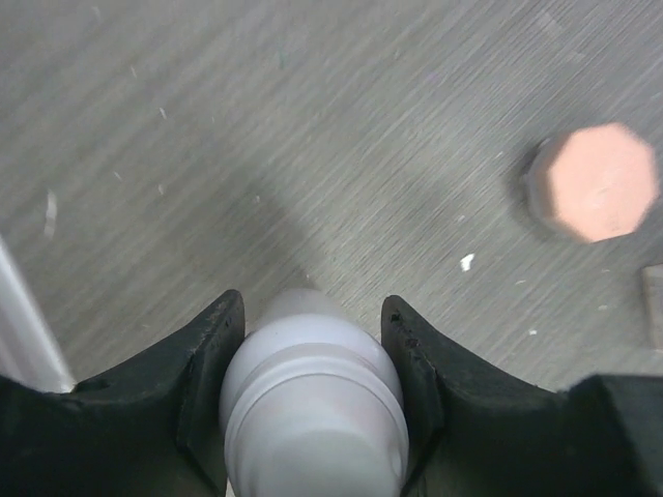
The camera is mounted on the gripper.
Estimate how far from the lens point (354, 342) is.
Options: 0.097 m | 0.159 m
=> 0.097 m
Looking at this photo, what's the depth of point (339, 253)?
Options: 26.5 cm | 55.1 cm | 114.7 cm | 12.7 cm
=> 26.5 cm
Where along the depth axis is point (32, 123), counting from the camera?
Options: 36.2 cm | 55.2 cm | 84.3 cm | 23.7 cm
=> 23.7 cm
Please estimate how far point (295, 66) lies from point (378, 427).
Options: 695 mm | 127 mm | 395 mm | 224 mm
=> 224 mm
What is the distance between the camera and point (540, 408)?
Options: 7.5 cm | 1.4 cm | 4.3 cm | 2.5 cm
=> 4.3 cm
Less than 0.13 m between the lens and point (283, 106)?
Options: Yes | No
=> No
